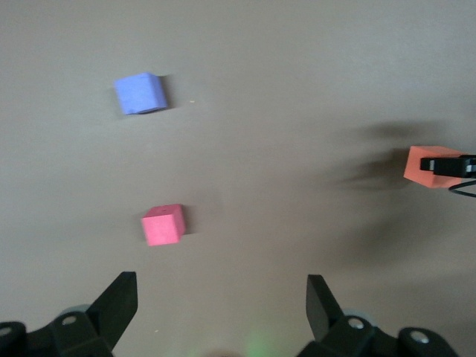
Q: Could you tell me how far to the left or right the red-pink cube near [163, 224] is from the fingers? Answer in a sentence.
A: It's 0.136 metres to the left.
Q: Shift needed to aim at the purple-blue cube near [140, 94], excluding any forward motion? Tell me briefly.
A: 0.160 metres to the left and 0.181 metres up.
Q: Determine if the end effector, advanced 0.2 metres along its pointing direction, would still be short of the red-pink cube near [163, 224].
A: yes
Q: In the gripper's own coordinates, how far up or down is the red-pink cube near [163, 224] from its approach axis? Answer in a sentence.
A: You'd move 0.053 metres down.
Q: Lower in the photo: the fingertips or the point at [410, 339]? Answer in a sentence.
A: The point at [410, 339] is lower in the photo.
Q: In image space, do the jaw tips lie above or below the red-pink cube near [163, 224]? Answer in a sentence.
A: In the shot, the jaw tips are below the red-pink cube near [163, 224].
